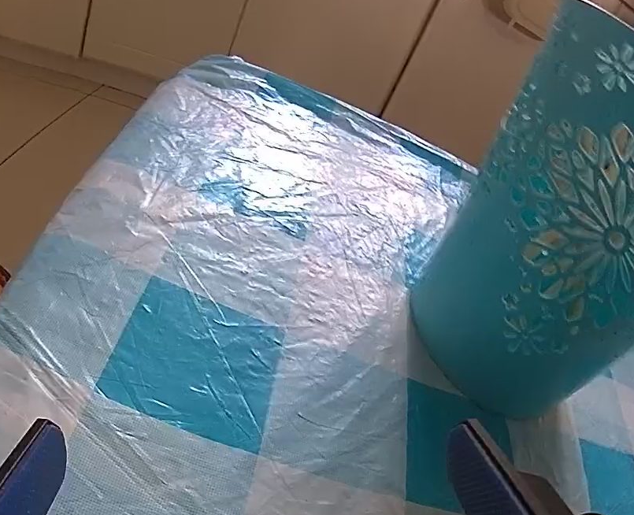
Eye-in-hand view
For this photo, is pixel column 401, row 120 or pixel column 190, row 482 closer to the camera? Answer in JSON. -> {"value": "pixel column 190, row 482"}
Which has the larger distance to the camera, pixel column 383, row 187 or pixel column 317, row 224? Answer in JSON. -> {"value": "pixel column 383, row 187"}
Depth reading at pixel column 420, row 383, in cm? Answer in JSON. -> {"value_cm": 19.2}
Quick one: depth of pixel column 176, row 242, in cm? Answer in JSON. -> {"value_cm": 18.9}
